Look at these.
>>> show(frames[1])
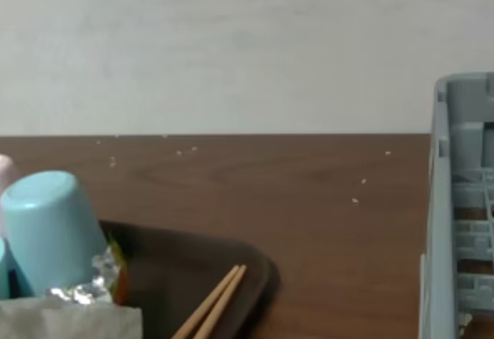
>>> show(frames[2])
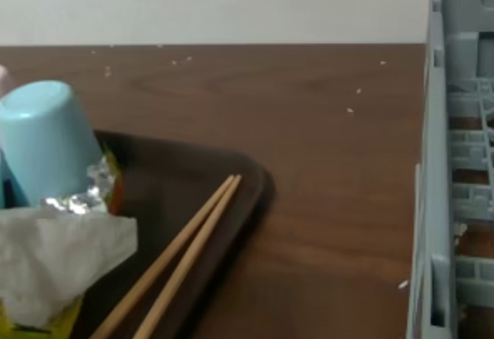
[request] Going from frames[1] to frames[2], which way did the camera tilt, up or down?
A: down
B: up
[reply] A
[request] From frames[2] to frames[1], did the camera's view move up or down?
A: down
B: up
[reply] B
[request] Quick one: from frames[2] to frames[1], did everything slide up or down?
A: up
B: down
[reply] B
